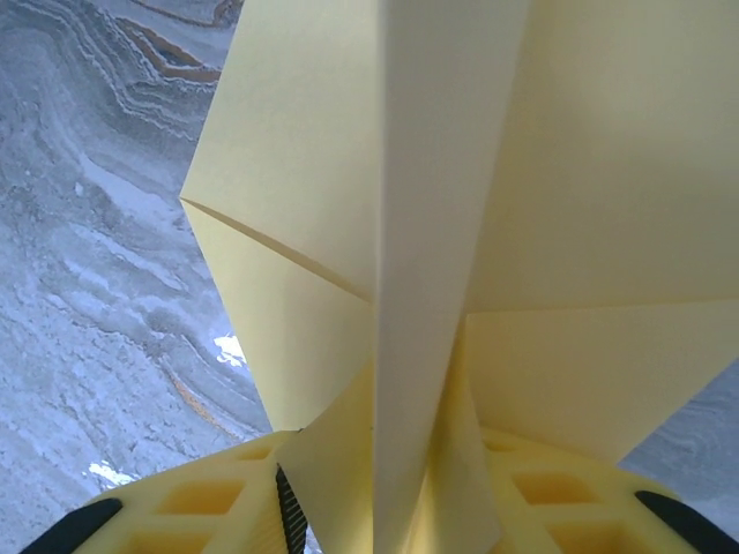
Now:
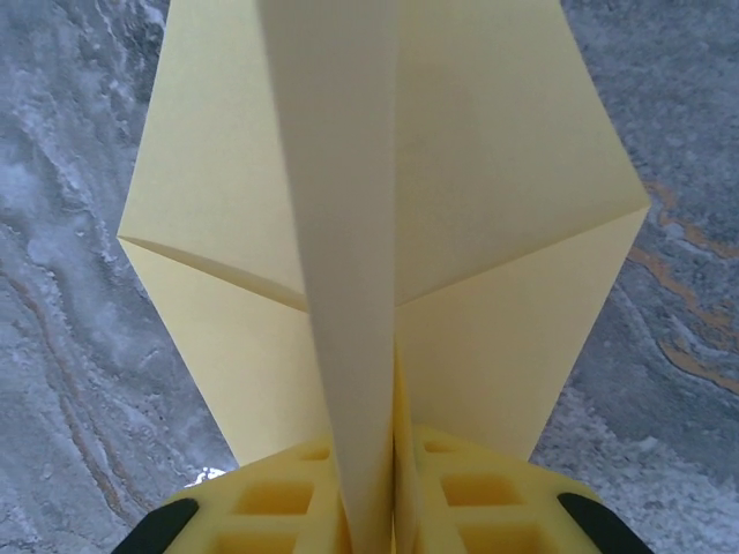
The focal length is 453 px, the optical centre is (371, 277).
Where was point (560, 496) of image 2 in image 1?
on the gripper
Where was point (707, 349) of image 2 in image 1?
out of view
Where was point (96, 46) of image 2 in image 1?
out of view
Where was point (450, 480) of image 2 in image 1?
on the gripper
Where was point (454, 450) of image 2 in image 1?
on the gripper
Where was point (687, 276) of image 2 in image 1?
out of view
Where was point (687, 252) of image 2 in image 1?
out of view
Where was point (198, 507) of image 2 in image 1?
on the gripper
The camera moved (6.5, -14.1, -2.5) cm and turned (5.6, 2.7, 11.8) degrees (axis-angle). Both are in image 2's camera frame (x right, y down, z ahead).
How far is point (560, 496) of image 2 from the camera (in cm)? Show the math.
Match in image 1: it moves with the camera, so can't triangulate
Depth by eye ≈ 6.2 cm
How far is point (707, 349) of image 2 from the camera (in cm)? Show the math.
Match in image 1: out of view, so can't triangulate
Depth by eye ≈ 8.4 cm
